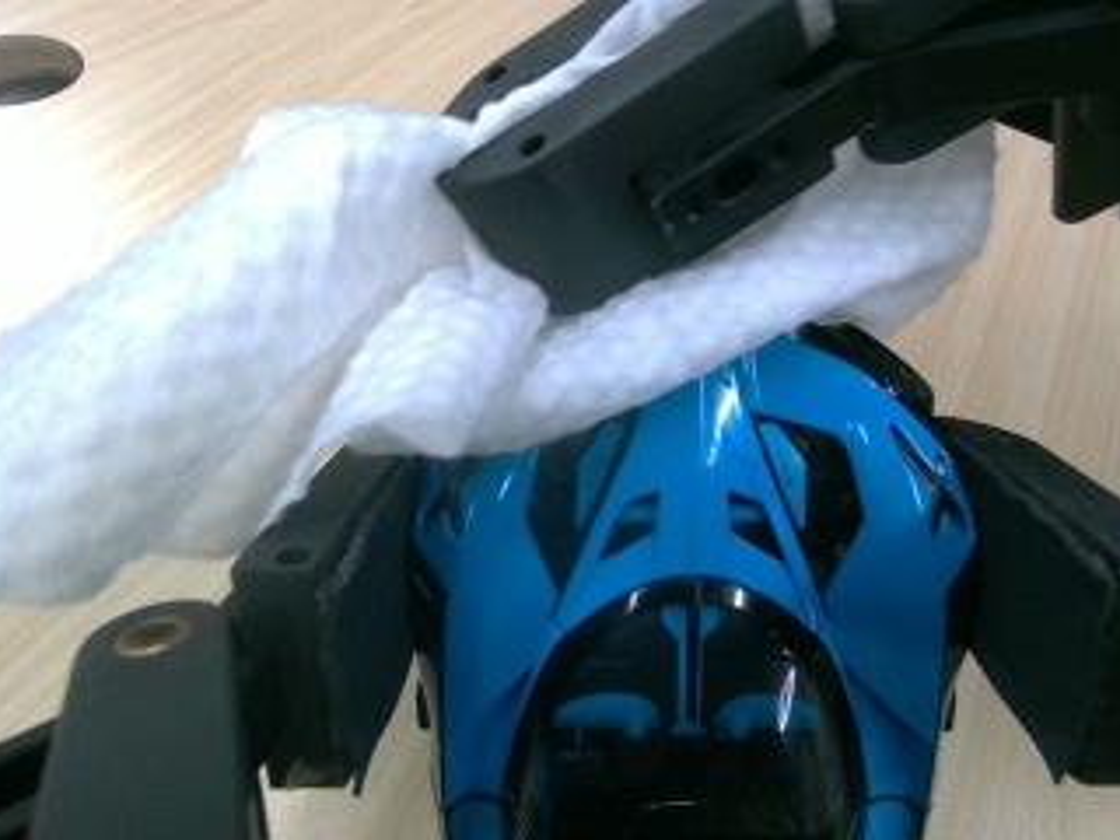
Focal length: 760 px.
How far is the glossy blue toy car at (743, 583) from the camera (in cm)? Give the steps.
Real span ≈ 5.7 cm
Edges: (414, 580), (957, 585)
Apparent span = √((957 − 414)² + (585 − 580)²) = 543 px
Depth = focal length × real span ÷ apparent span = 760 × 5.7 ÷ 543 = 8.0 cm
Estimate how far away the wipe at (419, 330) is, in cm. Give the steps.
Real span ≈ 3.5 cm
Edges: (343, 108), (461, 452)
Apparent span = √((461 − 343)² + (452 − 108)²) = 364 px
Depth = focal length × real span ÷ apparent span = 760 × 3.5 ÷ 364 = 7.3 cm
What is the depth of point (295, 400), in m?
0.074
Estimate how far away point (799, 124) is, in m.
0.076
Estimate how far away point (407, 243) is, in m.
0.080
